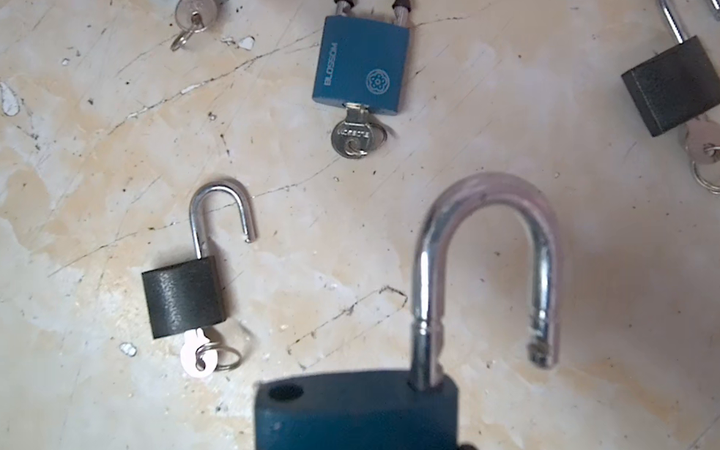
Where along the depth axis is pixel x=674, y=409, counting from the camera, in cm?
21.2 centimeters.
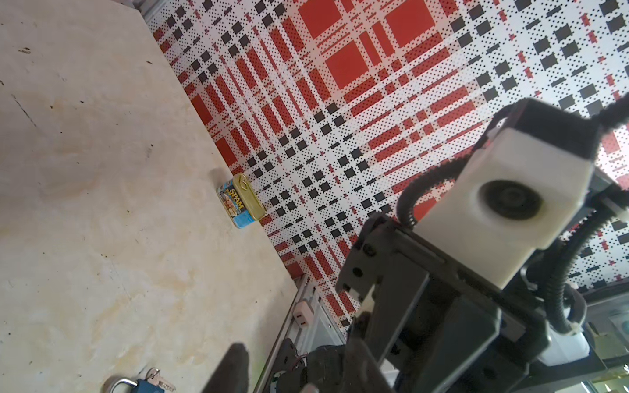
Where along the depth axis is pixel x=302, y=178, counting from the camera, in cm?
72.4 centimeters.
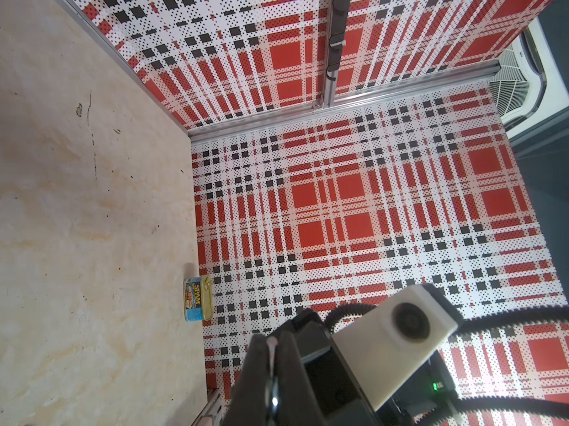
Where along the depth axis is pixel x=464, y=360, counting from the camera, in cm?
64.0 centimeters.
